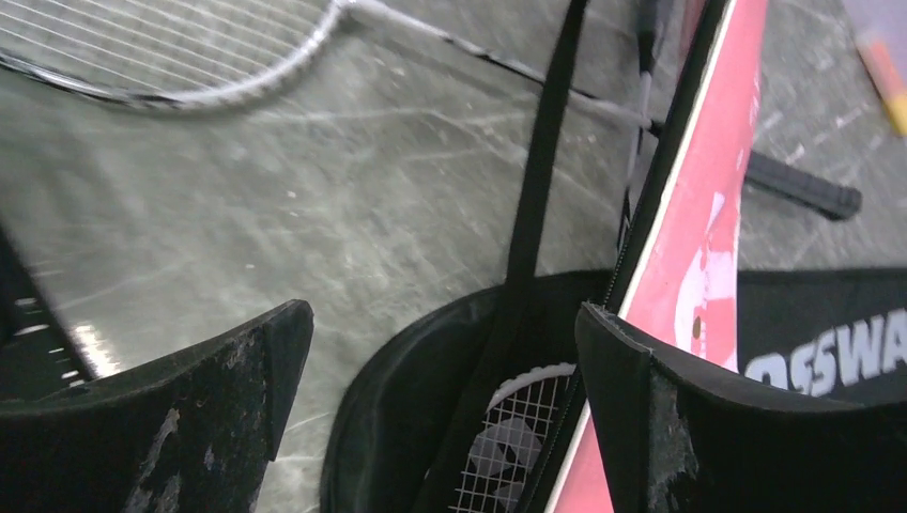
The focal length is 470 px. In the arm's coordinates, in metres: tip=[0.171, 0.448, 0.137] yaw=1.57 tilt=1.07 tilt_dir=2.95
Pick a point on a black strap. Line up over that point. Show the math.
Black strap: at (540, 182)
Where the gripper would land: (381, 321)
Offset right in the image ≈ 0.105 m
Offset up in the image ≈ 0.094 m
Image right, in the arm's axes = (cos(yaw), sin(yaw)) = (cos(1.57), sin(1.57)) = (0.001, 1.000)
Image up, in the arm's axes = (-sin(yaw), cos(yaw)) = (-1.000, 0.001)
Move = offset right * image right + offset up * image up = 0.105 * (0.001, 1.000) + 0.094 * (-1.000, 0.001) = (-0.094, 0.105) m
New position = tip + move = (0.171, 0.448) + (-0.094, 0.105) = (0.077, 0.553) m
Length of the move = sqrt((-0.094)^2 + 0.105^2) = 0.141 m
Lined up to begin with (within 0.02 m)? 0.141 >= 0.02, so no
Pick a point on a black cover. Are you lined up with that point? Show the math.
Black cover: at (374, 428)
Where the gripper would land: (381, 321)
Offset right in the image ≈ -0.005 m
Offset up in the image ≈ -0.054 m
Image right, in the arm's axes = (cos(yaw), sin(yaw)) = (cos(1.57), sin(1.57)) = (0.001, 1.000)
Image up, in the arm's axes = (-sin(yaw), cos(yaw)) = (-1.000, 0.001)
Move = offset right * image right + offset up * image up = -0.005 * (0.001, 1.000) + (-0.054) * (-1.000, 0.001) = (0.054, -0.005) m
New position = tip + move = (0.171, 0.448) + (0.054, -0.005) = (0.225, 0.443) m
Length of the move = sqrt(0.054^2 + (-0.005)^2) = 0.054 m
Lined up (within 0.02 m)? 0.054 >= 0.02, so no
